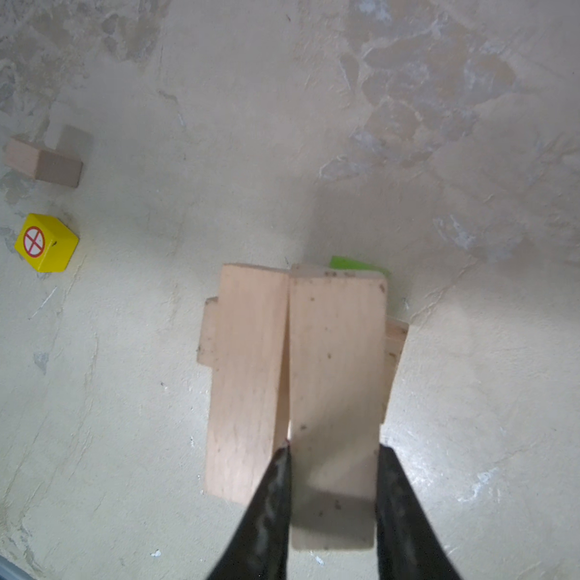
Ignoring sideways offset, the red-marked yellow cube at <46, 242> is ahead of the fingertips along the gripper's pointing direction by 0.161 m.
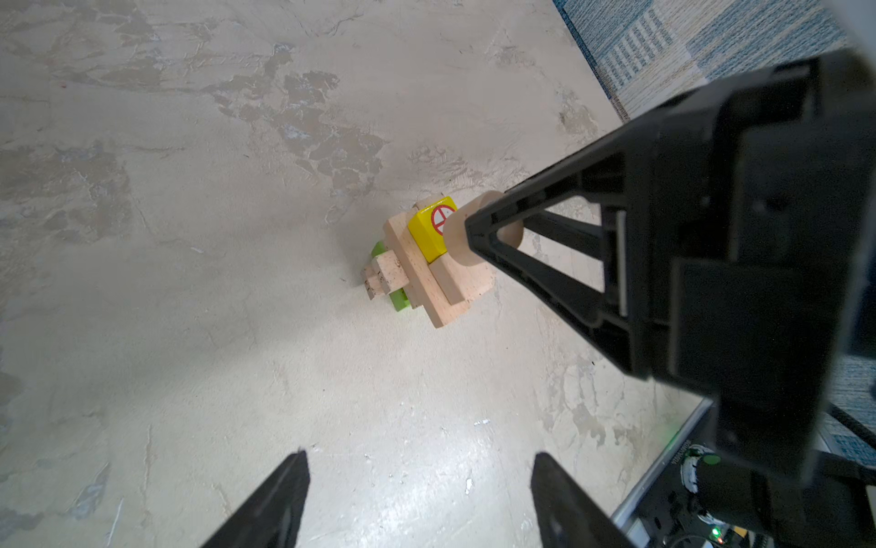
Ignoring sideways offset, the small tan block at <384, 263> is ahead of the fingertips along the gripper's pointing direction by 0.126 m.
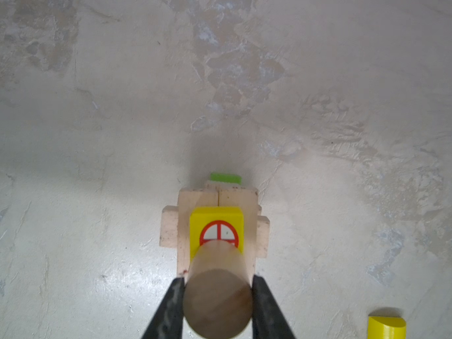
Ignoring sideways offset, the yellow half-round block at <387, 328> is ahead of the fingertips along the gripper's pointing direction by 0.070 m.
